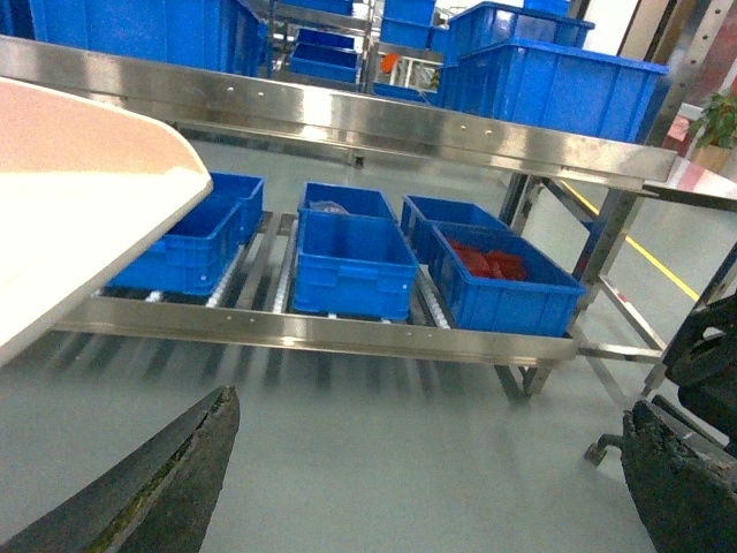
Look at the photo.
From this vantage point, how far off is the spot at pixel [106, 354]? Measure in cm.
Roughly 148 centimetres.
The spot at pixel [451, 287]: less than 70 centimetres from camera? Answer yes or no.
No.
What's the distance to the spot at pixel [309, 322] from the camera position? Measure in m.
Roughly 1.17 metres.
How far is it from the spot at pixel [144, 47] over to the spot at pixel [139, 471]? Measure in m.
Roughly 1.00 metres.
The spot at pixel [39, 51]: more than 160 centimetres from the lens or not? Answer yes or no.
No.
